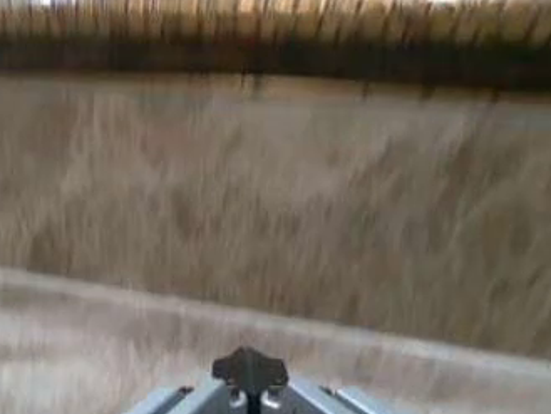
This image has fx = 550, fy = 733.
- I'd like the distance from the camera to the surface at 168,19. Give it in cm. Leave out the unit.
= 35.9
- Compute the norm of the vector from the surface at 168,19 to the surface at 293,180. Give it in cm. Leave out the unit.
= 11.7
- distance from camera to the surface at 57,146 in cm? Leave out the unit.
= 41.1
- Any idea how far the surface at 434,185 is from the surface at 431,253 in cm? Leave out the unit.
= 3.5
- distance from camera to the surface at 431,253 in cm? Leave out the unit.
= 36.9
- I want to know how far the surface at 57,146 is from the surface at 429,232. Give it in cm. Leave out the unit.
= 27.7
